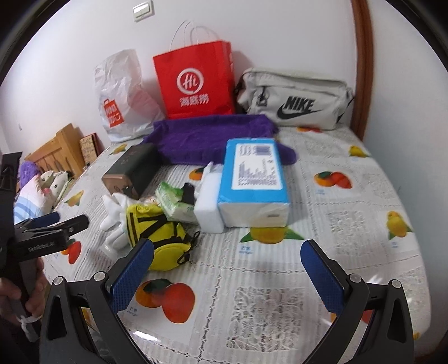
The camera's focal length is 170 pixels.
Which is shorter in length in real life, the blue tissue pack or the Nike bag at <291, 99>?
The blue tissue pack

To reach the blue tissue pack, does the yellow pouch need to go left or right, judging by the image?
Right

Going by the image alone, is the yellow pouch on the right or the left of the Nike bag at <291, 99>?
Left

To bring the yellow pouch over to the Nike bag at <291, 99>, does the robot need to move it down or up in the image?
Up

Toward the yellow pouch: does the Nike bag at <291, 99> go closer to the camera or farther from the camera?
Closer

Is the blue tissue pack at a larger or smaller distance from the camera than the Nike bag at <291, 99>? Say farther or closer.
Closer

